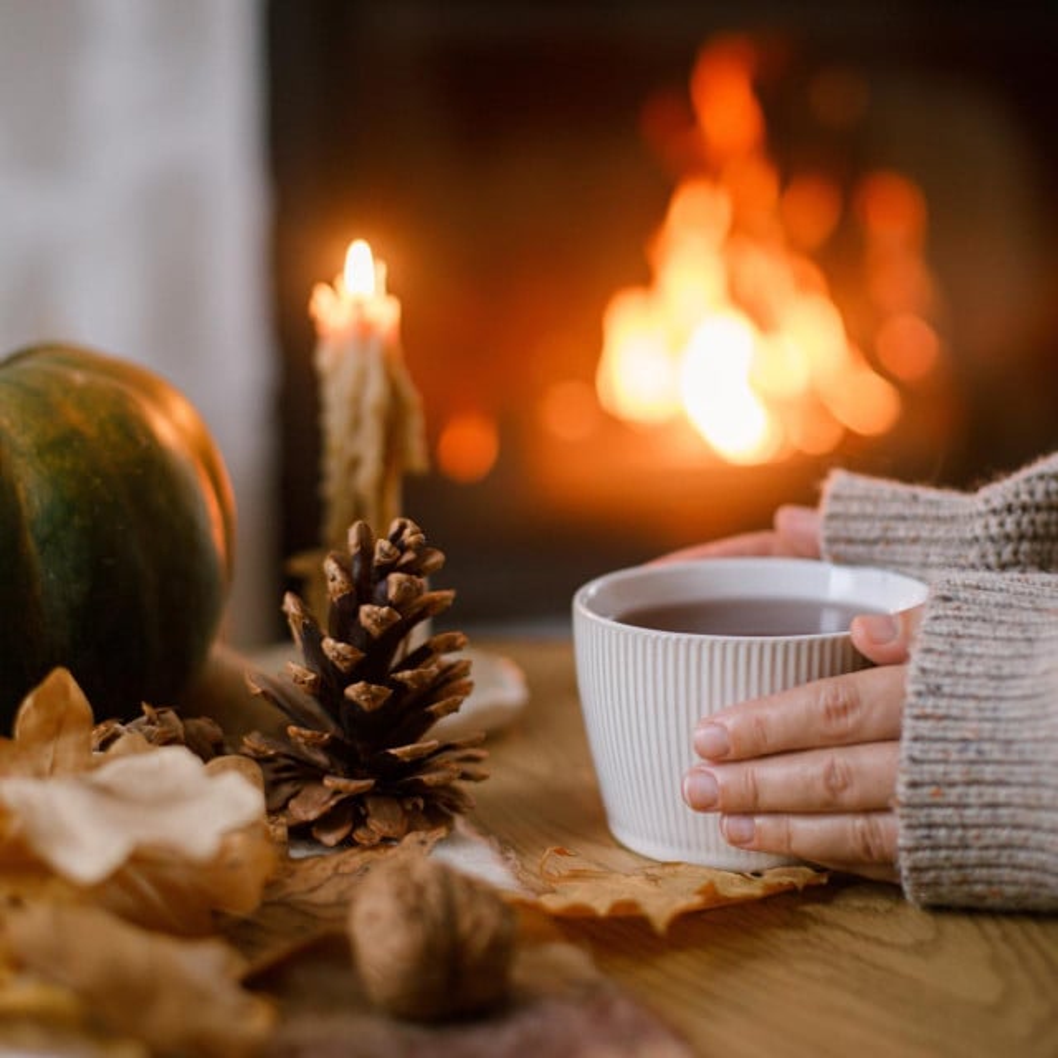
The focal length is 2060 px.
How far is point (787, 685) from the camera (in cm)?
52.5
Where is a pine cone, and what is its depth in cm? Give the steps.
Pixel: (367, 700)
Opposite edges: (354, 838), (394, 521)
Size in the image = sqrt((394 - 354)^2 + (838 - 521)^2) = 320 px
Real size ≈ 8.4 cm
Depth = focal length * real size / size in the image = 2060 * 8.4 / 320 = 54.1 cm
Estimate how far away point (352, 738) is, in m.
0.548
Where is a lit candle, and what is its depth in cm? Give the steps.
Pixel: (362, 399)
Opposite edges: (356, 240), (376, 531)
Size in the image = sqrt((376 - 356)^2 + (531 - 240)^2) = 292 px
Real size ≈ 9.6 cm
Depth = focal length * real size / size in the image = 2060 * 9.6 / 292 = 67.7 cm
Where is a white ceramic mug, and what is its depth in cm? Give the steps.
Pixel: (700, 683)
Opposite edges: (600, 789), (809, 561)
Size in the image = sqrt((809 - 600)^2 + (789 - 561)^2) = 309 px
Real size ≈ 8.1 cm
Depth = focal length * real size / size in the image = 2060 * 8.1 / 309 = 54.0 cm
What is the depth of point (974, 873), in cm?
50.1
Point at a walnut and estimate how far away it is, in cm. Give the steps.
Pixel: (430, 939)
Opposite edges: (362, 883), (503, 999)
Size in the image = sqrt((503 - 362)^2 + (999 - 883)^2) = 183 px
Real size ≈ 3.9 cm
Depth = focal length * real size / size in the image = 2060 * 3.9 / 183 = 43.9 cm
